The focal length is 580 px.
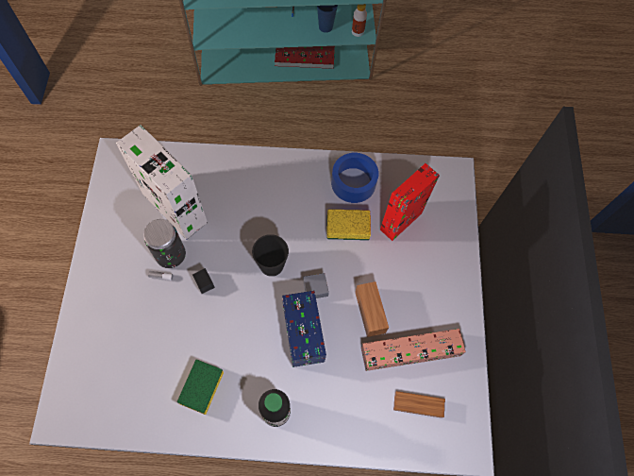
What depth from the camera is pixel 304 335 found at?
110.4 cm

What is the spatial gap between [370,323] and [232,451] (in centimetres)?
35.7

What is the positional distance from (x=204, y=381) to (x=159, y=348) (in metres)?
0.122

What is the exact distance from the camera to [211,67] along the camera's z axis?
2.339 m

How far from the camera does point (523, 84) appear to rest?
92.83 inches

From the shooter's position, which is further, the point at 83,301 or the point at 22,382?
the point at 22,382

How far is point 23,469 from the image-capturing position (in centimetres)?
173.0

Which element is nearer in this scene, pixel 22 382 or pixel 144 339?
pixel 144 339

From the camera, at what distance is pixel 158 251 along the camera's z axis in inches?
44.52

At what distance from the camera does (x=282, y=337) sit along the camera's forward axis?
1.174 metres

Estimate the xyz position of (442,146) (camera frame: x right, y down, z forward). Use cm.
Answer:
(47.5, -34.6, 223.1)

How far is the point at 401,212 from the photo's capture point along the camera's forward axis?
113.9 centimetres

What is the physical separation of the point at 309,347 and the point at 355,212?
0.321 m

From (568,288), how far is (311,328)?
1.601ft

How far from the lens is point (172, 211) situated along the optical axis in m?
1.131

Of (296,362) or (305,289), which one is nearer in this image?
(296,362)

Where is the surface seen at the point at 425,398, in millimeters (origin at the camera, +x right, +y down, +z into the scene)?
(208, 305, 1118)
